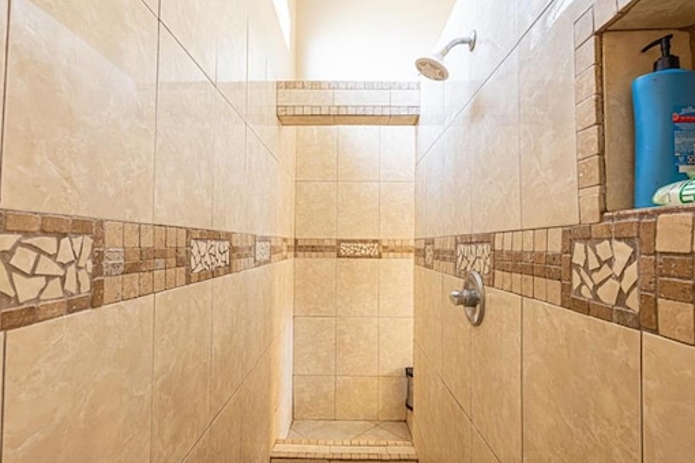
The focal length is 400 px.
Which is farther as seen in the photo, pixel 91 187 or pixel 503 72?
pixel 503 72

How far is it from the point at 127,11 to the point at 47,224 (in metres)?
0.35

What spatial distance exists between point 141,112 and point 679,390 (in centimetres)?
79

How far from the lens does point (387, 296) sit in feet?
8.55

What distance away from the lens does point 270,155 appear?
172 cm

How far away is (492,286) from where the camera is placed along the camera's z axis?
970mm

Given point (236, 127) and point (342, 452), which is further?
point (342, 452)

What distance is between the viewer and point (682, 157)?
510mm

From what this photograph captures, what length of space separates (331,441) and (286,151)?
1.57 m

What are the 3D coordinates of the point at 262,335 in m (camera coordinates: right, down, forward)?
(-0.34, 0.42, 1.59)

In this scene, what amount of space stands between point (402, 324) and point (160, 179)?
7.09ft

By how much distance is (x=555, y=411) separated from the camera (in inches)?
26.6

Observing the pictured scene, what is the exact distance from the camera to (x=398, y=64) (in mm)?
2602

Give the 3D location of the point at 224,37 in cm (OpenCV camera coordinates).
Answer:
(-32, -50, 103)

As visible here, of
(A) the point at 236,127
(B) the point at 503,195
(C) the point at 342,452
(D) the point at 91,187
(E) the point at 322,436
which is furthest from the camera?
(E) the point at 322,436

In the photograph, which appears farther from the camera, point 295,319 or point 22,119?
point 295,319

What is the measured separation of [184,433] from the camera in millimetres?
799

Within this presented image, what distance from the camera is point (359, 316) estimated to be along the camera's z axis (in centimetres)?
260

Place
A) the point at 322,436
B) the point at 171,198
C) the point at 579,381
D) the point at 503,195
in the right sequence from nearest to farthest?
the point at 579,381
the point at 171,198
the point at 503,195
the point at 322,436

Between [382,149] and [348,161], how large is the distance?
239 millimetres

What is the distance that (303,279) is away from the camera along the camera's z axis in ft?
8.55

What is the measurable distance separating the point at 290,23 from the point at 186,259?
2063 millimetres

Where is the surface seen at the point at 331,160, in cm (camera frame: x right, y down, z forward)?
(-11, -47, 263)
